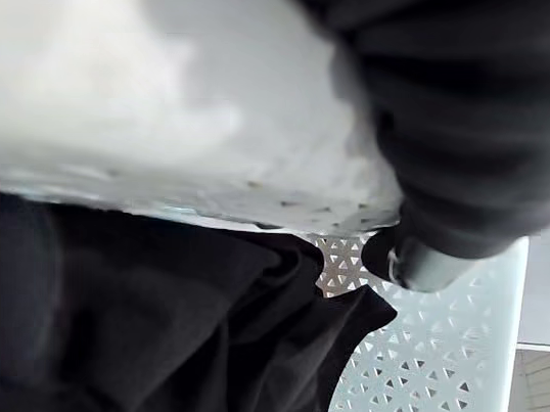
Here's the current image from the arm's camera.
What is the depth value of the spot at pixel <378, 180>?

3.0 inches

What is the depth value of the spot at pixel <521, 270>?

5.0 inches

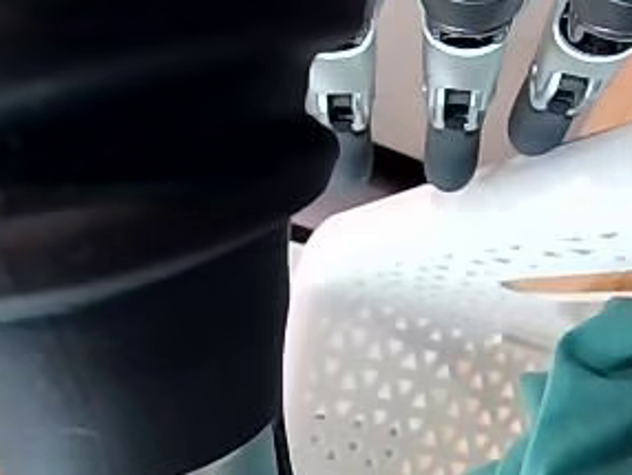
What is the depth value of the spot at pixel <354, 467>?

9.9 inches

What is the depth value of the spot at pixel <98, 445>?

2.4 inches

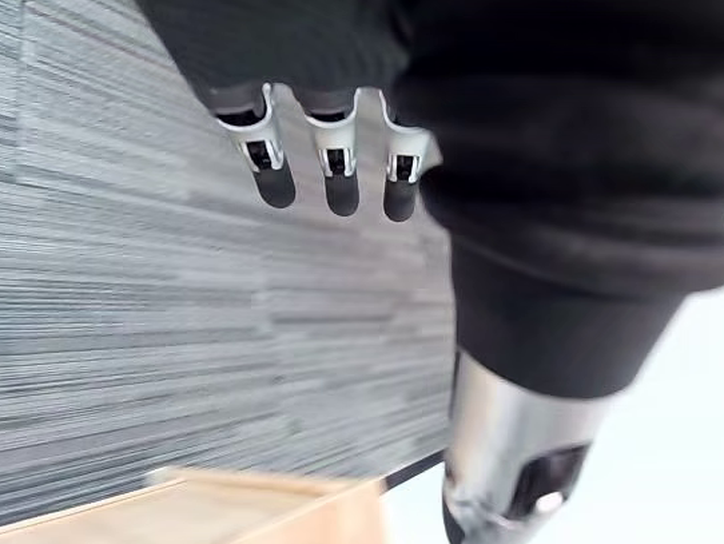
What is the depth value of the spot at pixel <96, 119>?

24.2 inches

What is the depth value of the spot at pixel <123, 74>?

25.9 inches

